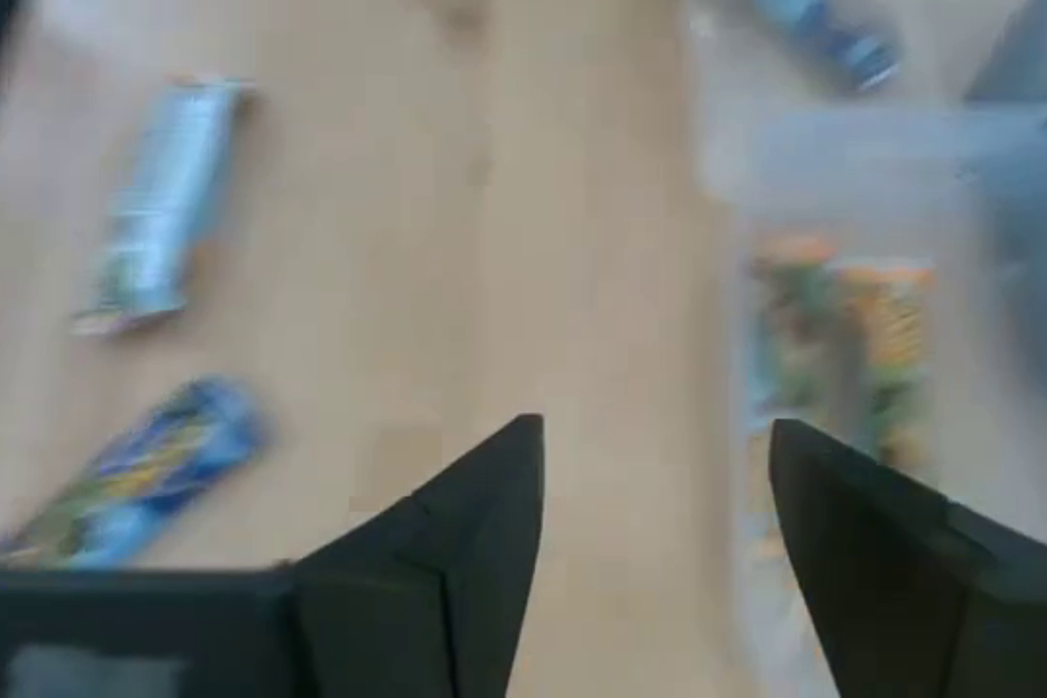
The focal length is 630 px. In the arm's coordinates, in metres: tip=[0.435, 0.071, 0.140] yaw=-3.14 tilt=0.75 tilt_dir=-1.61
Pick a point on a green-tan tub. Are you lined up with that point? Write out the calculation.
Green-tan tub: pixel (799, 349)
Where the gripper would land, going straight down: (607, 541)
Gap right in the picture ≈ 0.074 m
Gap up in the picture ≈ 0.070 m
Picture right, in the arm's axes = (cos(yaw), sin(yaw)) = (cos(-3.14), sin(-3.14)) = (-1.000, -0.002)
Picture up, in the arm's axes = (-sin(yaw), cos(yaw)) = (0.002, -1.000)
Move = gap right · picture right + gap up · picture up = 0.074 · (-1.000, -0.002) + 0.070 · (0.002, -1.000) = (-0.074, -0.070) m
Target = tip + move = (0.435, 0.071) + (-0.074, -0.070) = (0.361, 0.001) m
Distance to move = √((-0.074)² + (-0.070)²) = 0.102 m
Lined up (within 0.02 m)? 0.102 ≥ 0.02, so no
